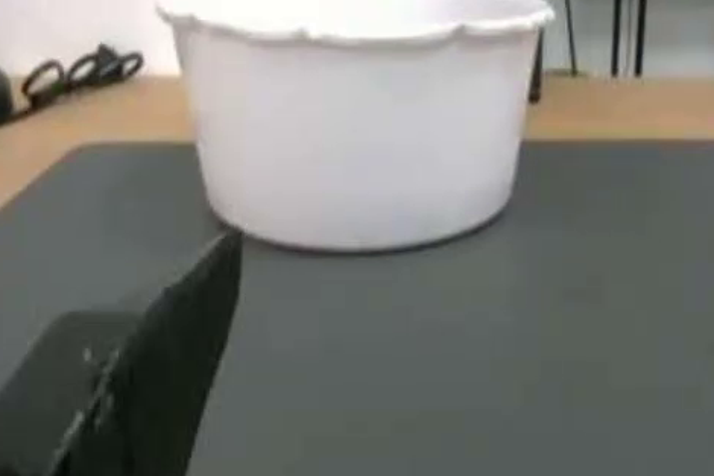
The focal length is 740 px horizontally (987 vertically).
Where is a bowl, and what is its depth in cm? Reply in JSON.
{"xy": [360, 107], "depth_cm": 36.0}
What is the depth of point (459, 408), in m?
0.280
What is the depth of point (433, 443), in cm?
26.2
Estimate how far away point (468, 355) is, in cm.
31.2
